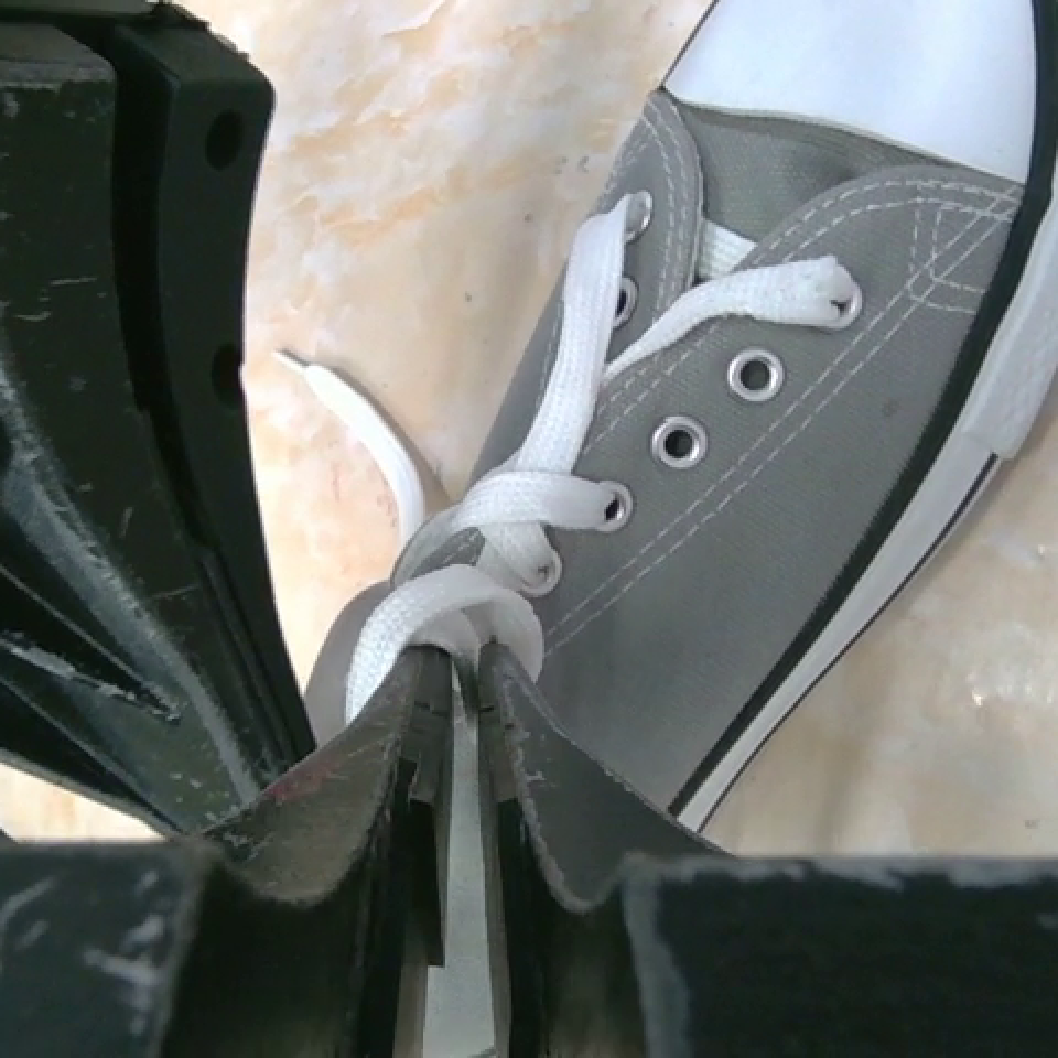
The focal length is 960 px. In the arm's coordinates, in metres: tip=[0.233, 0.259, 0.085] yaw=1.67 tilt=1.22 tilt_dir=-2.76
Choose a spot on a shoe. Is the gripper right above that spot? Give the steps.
Shoe: pixel (779, 384)
Where the gripper would land: (674, 698)
Error right in the image: about 0.044 m
Error up in the image: about 0.046 m
Image right, in the arm's axes = (cos(yaw), sin(yaw)) = (cos(1.67), sin(1.67)) = (-0.099, 0.995)
Image up, in the arm's axes = (-sin(yaw), cos(yaw)) = (-0.995, -0.099)
Move = error right * image right + error up * image up = 0.044 * (-0.099, 0.995) + 0.046 * (-0.995, -0.099) = (-0.050, 0.039) m
Goal = tip + move = (0.233, 0.259) + (-0.050, 0.039) = (0.183, 0.298) m
Length of the move = sqrt((-0.050)^2 + 0.039^2) = 0.063 m
Lined up (within 0.02 m)? 0.063 >= 0.02, so no
